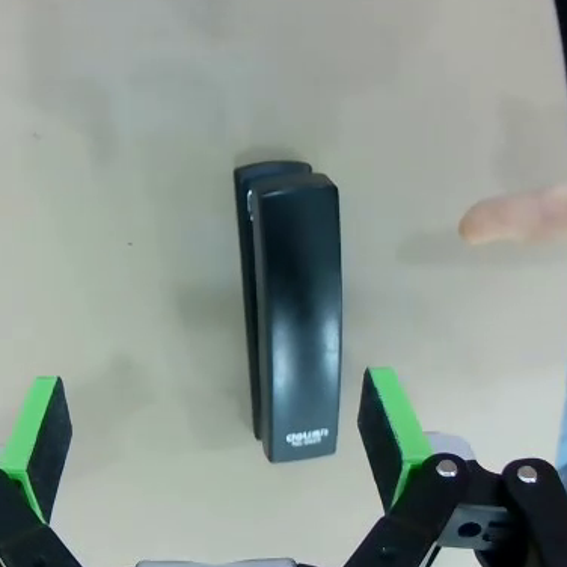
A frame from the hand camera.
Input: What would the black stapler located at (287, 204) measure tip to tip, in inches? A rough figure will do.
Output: 5 in
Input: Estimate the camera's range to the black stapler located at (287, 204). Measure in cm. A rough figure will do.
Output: 17 cm
